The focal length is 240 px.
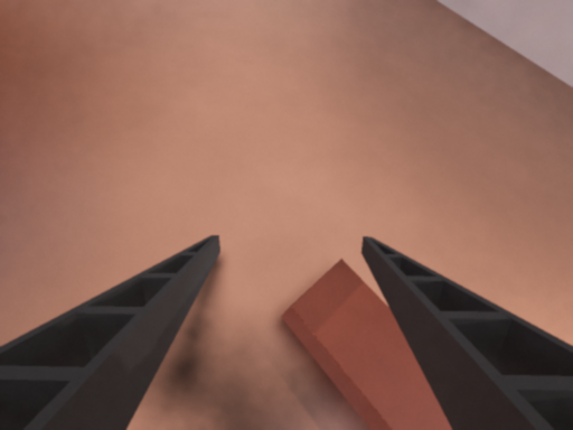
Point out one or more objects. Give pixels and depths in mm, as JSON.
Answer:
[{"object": "block", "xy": [364, 353], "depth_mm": 96}]

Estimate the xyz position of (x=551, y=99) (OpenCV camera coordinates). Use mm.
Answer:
(365, -160, 326)

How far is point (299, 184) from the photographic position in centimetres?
17.3

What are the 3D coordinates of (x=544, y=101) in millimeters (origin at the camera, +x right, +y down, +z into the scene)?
(347, -153, 319)

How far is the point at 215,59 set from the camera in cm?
23.8

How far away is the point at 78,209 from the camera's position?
136mm

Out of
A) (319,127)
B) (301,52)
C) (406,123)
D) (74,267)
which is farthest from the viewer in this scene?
(301,52)

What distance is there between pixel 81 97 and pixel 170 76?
0.232 ft

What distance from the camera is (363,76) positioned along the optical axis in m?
0.271

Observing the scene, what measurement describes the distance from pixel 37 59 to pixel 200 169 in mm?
176

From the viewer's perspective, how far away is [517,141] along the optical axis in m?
0.254

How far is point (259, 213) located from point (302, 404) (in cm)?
10.2

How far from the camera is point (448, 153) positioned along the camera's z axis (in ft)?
0.728

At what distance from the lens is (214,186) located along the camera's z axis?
0.523ft

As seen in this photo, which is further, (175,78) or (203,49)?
(203,49)

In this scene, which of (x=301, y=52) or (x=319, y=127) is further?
(x=301, y=52)

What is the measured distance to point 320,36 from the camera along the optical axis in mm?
306

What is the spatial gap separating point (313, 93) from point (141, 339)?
24.2cm
